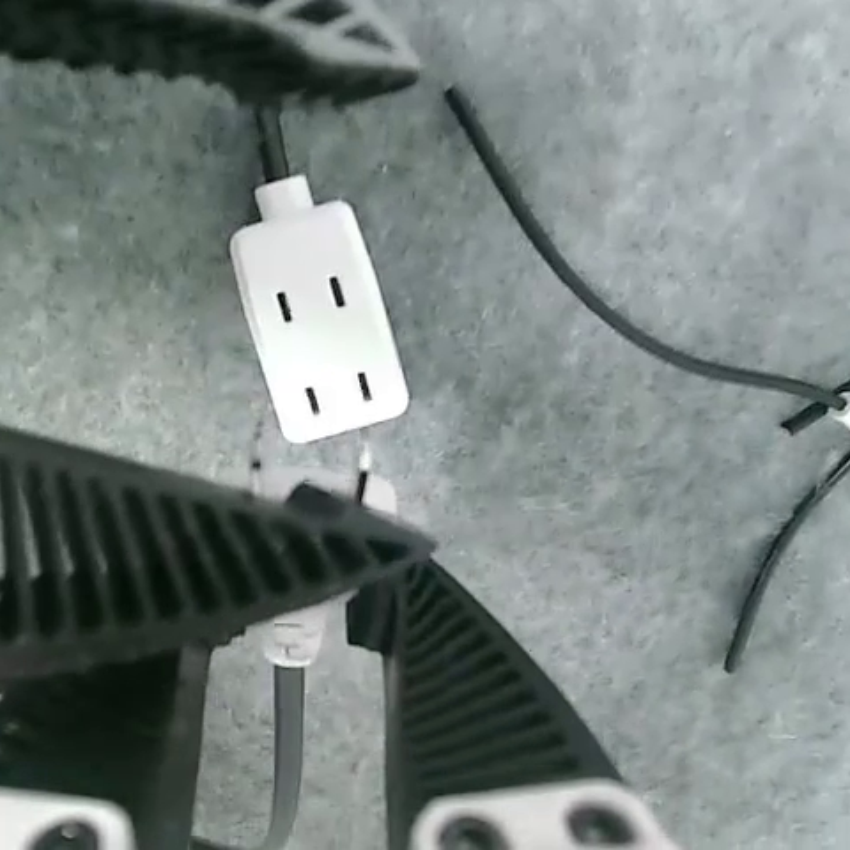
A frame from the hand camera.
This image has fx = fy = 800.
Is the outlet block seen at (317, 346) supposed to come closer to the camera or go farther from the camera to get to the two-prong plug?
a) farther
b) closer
b) closer
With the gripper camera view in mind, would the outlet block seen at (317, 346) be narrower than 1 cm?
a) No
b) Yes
a) No
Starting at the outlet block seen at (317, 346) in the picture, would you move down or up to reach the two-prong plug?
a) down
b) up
a) down
